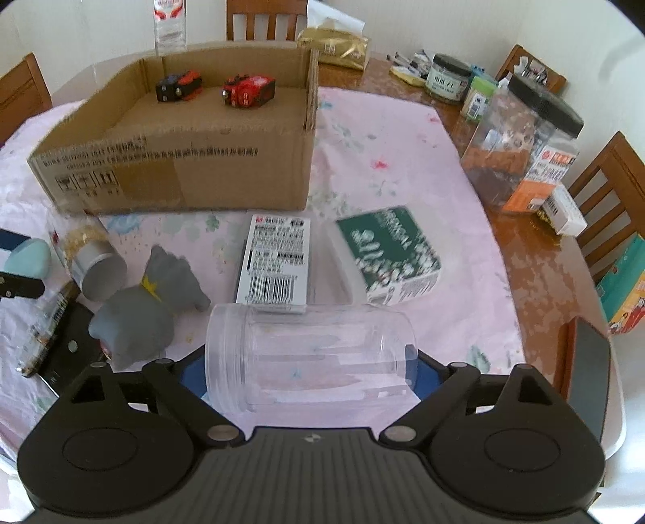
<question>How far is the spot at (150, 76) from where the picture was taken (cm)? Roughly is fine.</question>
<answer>31</answer>
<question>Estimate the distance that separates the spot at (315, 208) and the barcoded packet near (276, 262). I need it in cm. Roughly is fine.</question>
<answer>7</answer>
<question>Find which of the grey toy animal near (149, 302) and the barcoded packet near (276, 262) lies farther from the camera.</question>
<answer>barcoded packet</answer>
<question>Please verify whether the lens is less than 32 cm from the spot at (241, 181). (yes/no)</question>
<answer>yes</answer>
